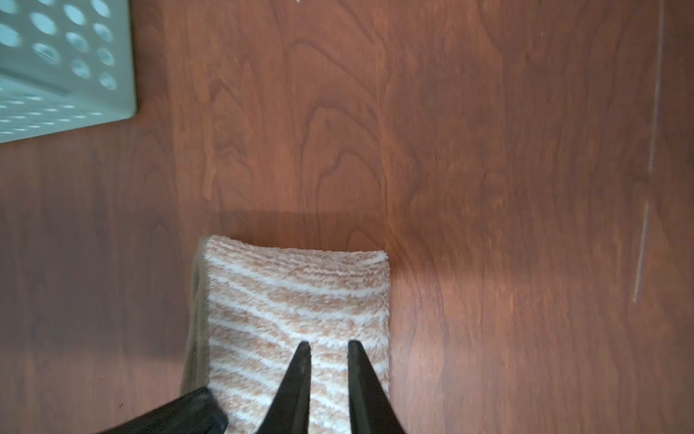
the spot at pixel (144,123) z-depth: 180 millimeters
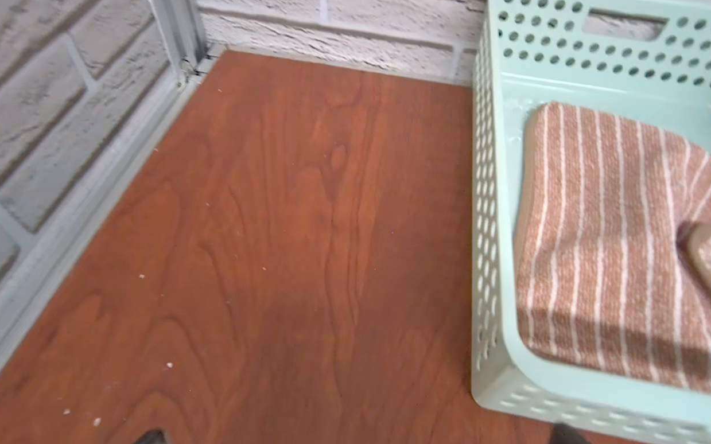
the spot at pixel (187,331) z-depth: 234 millimeters
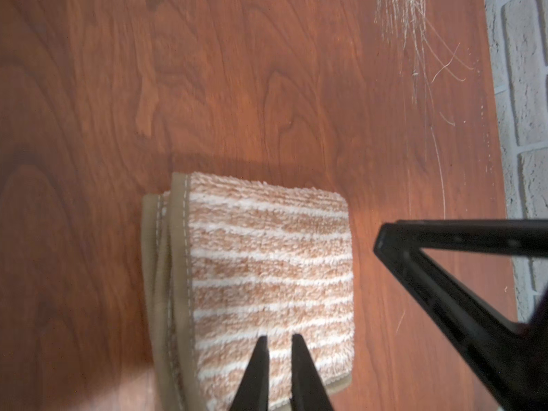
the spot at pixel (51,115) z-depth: 102 millimeters
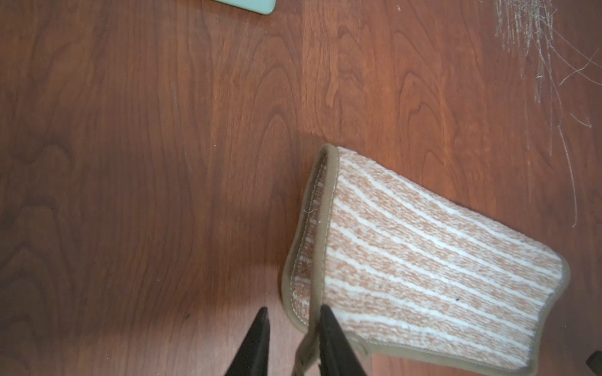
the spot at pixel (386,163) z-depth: 183 millimeters
